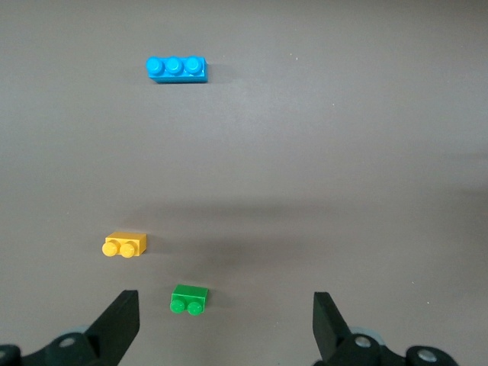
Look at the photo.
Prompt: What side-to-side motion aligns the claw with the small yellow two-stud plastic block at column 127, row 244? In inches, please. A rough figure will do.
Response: left 8

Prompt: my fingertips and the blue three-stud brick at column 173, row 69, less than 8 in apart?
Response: no

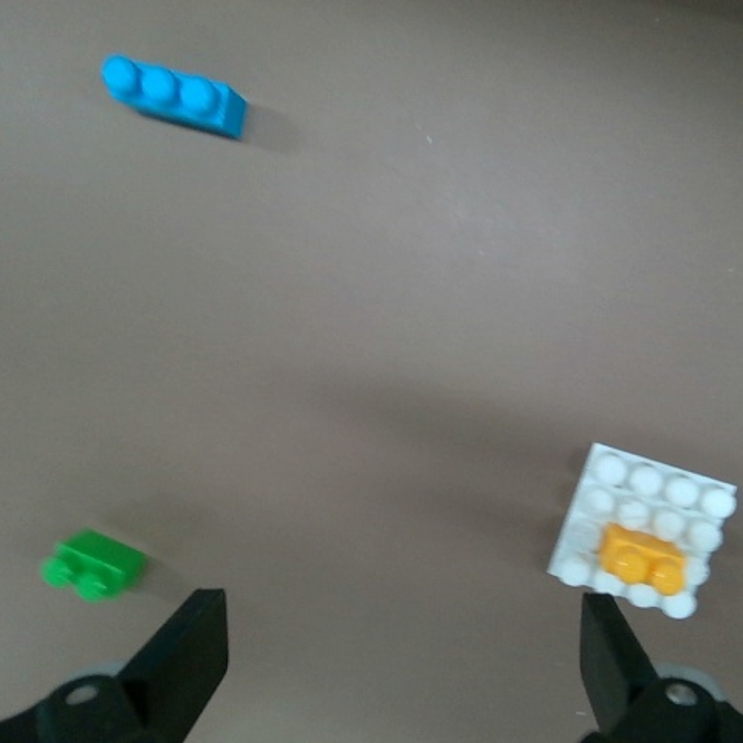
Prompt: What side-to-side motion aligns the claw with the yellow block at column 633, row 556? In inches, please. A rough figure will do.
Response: right 6

